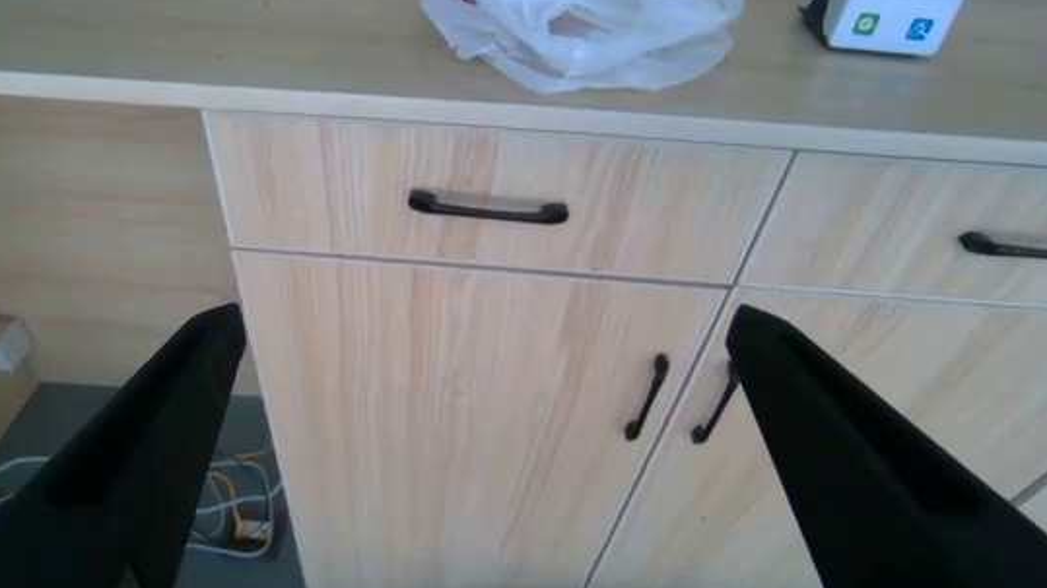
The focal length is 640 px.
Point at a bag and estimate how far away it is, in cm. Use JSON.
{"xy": [564, 37], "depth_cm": 43.9}
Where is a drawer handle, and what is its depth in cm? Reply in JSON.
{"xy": [550, 214], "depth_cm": 51.3}
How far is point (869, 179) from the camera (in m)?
0.488
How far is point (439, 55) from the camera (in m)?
0.520
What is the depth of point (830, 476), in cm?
9.8
